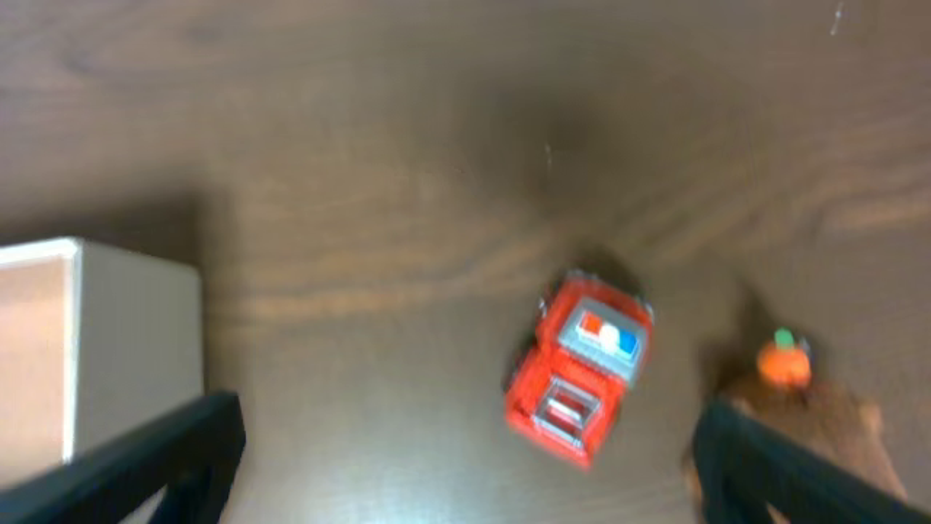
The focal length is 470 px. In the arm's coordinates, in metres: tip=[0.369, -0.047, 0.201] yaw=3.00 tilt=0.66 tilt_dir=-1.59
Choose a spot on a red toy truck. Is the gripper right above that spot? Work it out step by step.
Red toy truck: pixel (576, 373)
Spot straight below the gripper: (493, 389)
Error right in the image ≈ 0.044 m
Error up in the image ≈ 0.010 m
Image right, in the arm's axes = (cos(yaw), sin(yaw)) = (cos(3.00), sin(3.00)) = (-0.990, 0.141)
Image up, in the arm's axes = (-sin(yaw), cos(yaw)) = (-0.141, -0.990)
Move = error right · image right + error up · image up = 0.044 · (-0.990, 0.141) + 0.010 · (-0.141, -0.990) = (-0.045, -0.004) m
Goal = tip + move = (0.369, -0.047) + (-0.045, -0.004) = (0.324, -0.051) m
Length of the move = √((-0.045)² + (-0.004)²) = 0.045 m
Lined up (within 0.02 m)? 0.045 ≥ 0.02, so no
